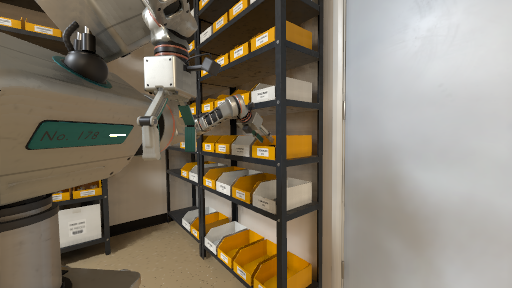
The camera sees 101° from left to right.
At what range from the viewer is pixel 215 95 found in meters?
2.030

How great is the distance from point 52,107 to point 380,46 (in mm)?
1083

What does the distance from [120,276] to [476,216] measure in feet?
3.641

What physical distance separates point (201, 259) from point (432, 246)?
1.426 meters

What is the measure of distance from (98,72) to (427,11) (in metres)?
1.061

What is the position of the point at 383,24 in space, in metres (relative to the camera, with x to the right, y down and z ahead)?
(0.535, -0.501, 0.895)

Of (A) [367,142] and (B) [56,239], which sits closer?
(B) [56,239]

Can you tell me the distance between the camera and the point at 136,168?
2104 millimetres

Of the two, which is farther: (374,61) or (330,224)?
(330,224)

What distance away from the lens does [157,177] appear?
2229mm

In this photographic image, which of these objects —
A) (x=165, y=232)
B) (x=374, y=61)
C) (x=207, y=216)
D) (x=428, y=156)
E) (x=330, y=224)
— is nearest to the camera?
(x=428, y=156)

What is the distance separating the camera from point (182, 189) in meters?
2.400

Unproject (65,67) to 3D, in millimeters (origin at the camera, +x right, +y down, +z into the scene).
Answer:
(-341, -137, 382)

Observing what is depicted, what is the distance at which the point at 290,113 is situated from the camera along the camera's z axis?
4.297 feet

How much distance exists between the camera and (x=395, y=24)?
0.861 m

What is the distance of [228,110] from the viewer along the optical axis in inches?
34.82

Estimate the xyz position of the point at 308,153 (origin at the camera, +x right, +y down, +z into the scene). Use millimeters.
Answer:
(274, 50, 1115)

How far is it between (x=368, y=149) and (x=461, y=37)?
489 millimetres

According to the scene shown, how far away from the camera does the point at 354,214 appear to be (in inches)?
40.29

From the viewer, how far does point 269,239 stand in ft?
4.944

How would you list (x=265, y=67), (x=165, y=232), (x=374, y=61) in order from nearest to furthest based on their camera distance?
(x=374, y=61) → (x=265, y=67) → (x=165, y=232)

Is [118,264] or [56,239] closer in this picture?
[56,239]

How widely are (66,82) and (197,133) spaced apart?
0.698 m
